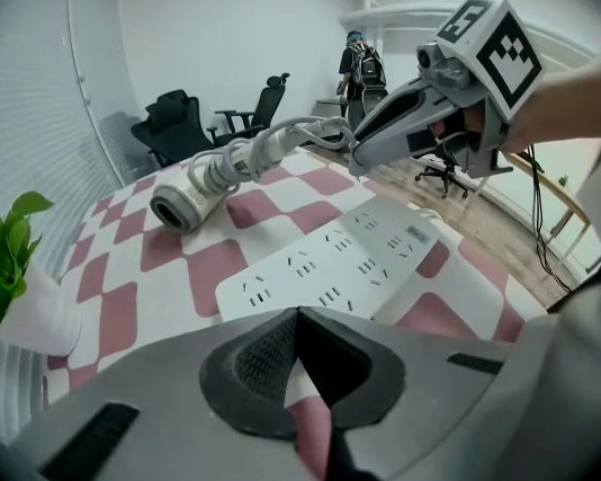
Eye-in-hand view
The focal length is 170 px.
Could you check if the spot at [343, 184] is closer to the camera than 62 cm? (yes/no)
yes
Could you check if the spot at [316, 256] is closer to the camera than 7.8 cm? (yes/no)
no
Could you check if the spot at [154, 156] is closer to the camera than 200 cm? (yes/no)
yes
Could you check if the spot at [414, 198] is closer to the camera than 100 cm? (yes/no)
no
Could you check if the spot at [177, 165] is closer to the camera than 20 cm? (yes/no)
no
